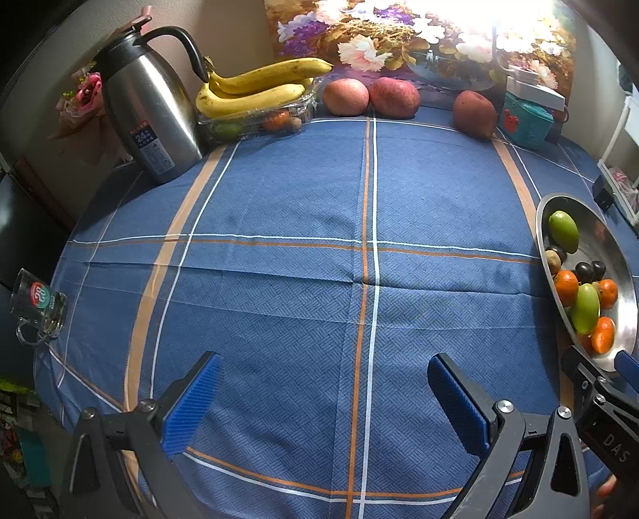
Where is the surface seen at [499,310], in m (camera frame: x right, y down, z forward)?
(0.157, 0.026, 0.176)

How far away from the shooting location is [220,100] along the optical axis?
0.889 feet

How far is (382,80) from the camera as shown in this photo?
276mm

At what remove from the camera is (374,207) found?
0.237 m

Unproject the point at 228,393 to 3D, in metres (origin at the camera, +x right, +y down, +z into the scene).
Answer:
(-0.077, 0.092, 0.174)

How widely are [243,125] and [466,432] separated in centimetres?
40.9

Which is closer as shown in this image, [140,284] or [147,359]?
[147,359]

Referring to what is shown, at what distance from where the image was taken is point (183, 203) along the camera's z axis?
0.282 m

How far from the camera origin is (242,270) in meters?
0.223

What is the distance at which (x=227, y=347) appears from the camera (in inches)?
7.56

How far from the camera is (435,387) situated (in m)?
0.099

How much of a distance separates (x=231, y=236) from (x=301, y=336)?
0.131 m

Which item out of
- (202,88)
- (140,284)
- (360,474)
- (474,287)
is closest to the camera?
(360,474)

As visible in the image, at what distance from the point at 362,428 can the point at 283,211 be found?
0.707 feet

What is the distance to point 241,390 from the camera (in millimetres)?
175

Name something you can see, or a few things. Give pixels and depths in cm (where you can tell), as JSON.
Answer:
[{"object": "glass mug", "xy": [38, 307]}, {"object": "clear tray", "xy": [255, 119]}, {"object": "steel thermos jug", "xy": [147, 107], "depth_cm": 20.6}]

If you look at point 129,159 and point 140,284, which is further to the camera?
point 129,159

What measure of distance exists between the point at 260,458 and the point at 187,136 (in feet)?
1.360
